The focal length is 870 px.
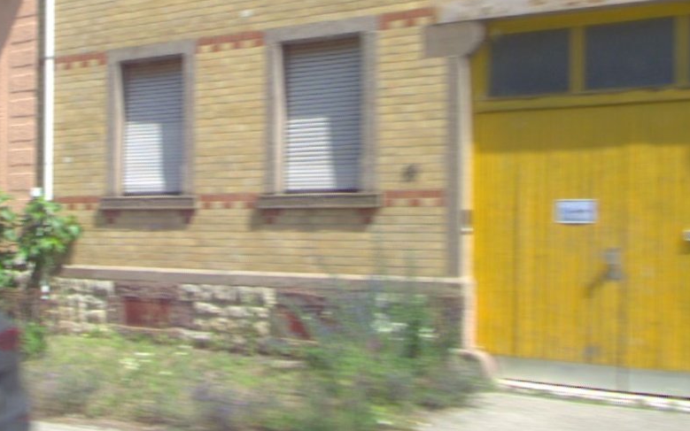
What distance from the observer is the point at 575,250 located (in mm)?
8327

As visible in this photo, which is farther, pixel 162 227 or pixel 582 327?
pixel 162 227

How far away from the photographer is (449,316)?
844 cm

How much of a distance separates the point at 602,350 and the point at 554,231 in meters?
1.07

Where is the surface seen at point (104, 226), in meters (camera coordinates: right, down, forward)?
(-2.83, 0.12, 9.97)

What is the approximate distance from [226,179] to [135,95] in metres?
1.64

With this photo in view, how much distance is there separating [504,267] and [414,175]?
1157 millimetres

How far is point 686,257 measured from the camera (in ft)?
26.3

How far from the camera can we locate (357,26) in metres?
8.85

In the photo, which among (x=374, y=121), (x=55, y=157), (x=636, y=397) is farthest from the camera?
(x=55, y=157)

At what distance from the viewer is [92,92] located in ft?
33.0

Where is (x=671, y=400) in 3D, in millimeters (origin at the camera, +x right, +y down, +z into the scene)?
(2651, 1496, 8027)

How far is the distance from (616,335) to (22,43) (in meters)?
7.38

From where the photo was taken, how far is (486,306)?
8.60m

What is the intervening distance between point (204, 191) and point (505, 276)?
3.21 m

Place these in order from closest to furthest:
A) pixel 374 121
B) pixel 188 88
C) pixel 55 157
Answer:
pixel 374 121 → pixel 188 88 → pixel 55 157

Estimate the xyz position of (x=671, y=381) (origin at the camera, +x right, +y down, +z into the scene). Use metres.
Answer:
(2.66, 1.35, 8.04)

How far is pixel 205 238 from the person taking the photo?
945 centimetres

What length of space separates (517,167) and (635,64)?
125 centimetres

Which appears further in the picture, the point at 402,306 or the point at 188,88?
the point at 188,88

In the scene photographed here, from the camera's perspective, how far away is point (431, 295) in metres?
8.41

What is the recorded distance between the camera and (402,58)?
8.69 meters

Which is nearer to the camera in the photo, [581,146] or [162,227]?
[581,146]
